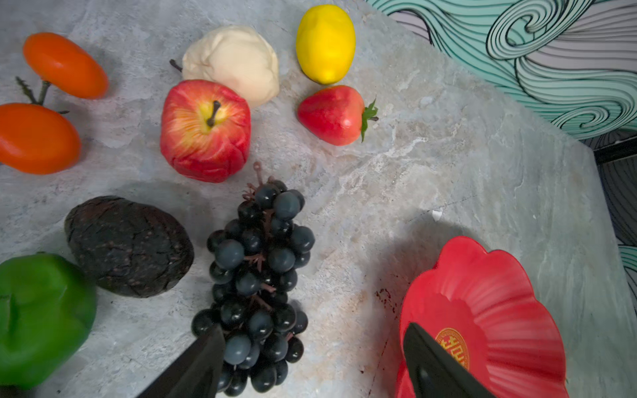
What's the distance from my viewpoint to the red scalloped fruit bowl?

0.284 meters

How wide do my fingers need to spread to hold the strawberry?

0.072 meters

Estimate the true distance between the lemon near (326, 35) and the red scalloped fruit bowl near (472, 301).

0.344 meters

